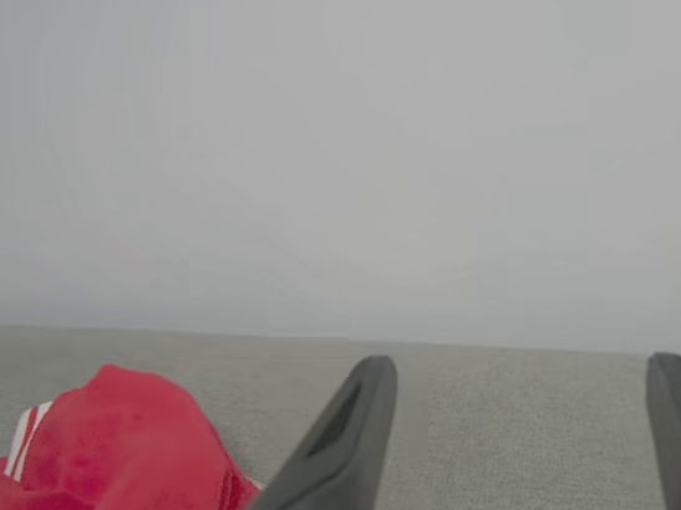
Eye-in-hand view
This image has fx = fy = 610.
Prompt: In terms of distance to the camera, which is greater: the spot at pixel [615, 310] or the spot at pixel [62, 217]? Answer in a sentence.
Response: I'd go with the spot at pixel [62, 217].

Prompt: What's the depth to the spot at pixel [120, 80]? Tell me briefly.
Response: Estimated at 0.619 m.

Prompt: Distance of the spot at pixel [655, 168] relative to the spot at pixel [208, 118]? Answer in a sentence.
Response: I'd say 0.409 m.

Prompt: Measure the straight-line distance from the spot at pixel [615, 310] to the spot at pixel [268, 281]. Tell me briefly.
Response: Roughly 0.352 m.

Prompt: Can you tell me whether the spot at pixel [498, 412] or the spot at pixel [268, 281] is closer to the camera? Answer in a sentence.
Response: It looks like the spot at pixel [498, 412] is nearer.

